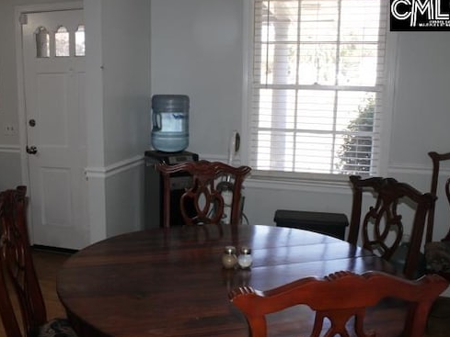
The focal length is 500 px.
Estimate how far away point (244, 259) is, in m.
1.868
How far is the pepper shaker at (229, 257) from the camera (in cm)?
188.0
